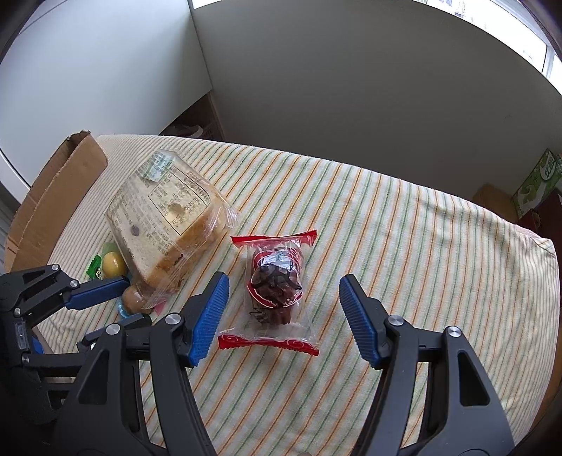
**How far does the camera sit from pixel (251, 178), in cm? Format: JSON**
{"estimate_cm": 18}

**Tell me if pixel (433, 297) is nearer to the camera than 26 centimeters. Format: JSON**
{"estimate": true}

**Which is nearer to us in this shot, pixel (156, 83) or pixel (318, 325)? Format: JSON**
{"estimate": "pixel (318, 325)"}

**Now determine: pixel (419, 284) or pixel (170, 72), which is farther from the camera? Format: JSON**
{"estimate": "pixel (170, 72)"}

